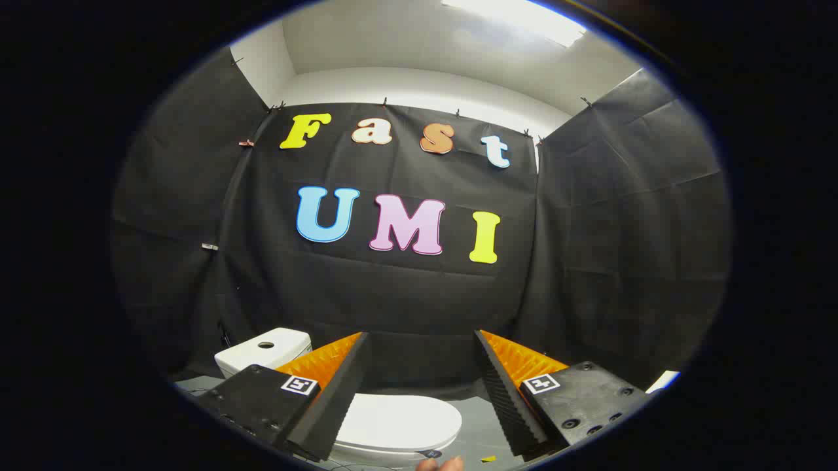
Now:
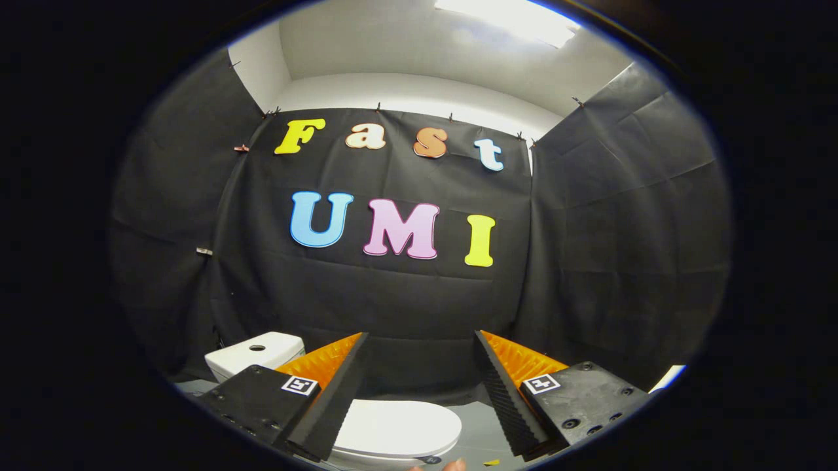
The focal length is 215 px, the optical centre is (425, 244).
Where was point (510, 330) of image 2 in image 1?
[511, 327]
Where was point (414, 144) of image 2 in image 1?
[421, 140]
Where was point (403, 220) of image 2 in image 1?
[409, 215]
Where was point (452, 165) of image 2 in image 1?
[459, 161]
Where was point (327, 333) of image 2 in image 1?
[333, 328]
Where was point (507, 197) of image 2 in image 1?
[513, 195]
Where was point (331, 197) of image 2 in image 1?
[337, 193]
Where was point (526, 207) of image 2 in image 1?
[531, 204]
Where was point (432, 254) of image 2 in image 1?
[437, 249]
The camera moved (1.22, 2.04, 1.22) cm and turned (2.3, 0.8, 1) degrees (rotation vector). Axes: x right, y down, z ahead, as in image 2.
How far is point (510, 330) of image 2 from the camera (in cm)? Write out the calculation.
Match in image 1: (511, 327)
Lens distortion: too large to triangulate
Depth: about 104.1 cm
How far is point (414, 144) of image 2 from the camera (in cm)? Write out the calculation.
Match in image 1: (421, 140)
Lens distortion: too large to triangulate
Depth: about 114.0 cm
